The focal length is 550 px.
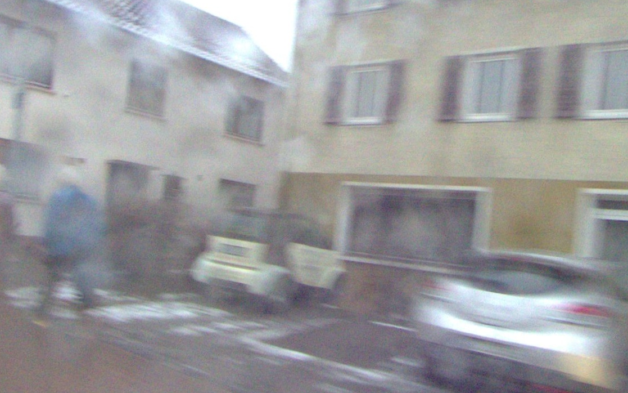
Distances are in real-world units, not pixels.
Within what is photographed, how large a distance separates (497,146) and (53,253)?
7.43m

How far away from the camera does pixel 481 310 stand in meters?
4.60

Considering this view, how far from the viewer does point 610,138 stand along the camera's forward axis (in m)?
8.87

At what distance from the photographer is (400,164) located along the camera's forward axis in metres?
11.2

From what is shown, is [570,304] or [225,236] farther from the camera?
[225,236]

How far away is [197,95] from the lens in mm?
17371

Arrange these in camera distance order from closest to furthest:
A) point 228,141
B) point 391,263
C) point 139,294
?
point 139,294 < point 391,263 < point 228,141

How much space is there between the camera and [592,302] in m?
4.41

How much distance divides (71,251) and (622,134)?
8189mm

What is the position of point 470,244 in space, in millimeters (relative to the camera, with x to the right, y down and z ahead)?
(3104, 897, 10733)

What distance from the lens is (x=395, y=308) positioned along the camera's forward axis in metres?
9.90

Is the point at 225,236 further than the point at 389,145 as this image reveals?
No

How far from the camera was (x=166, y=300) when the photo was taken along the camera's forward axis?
28.7 feet

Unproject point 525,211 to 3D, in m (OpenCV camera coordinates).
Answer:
(3.74, 0.26, 9.56)

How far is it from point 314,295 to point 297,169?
389 centimetres

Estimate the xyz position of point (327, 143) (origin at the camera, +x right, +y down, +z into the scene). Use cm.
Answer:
(32, -111, 1236)

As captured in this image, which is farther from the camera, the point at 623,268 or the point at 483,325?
the point at 623,268

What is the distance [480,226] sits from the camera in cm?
1018

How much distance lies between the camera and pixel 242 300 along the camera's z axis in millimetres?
8612

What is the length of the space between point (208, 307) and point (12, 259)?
10.6ft

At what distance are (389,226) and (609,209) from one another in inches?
173

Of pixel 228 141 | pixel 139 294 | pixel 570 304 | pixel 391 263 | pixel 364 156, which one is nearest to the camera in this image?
pixel 570 304

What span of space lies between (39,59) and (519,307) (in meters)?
13.9
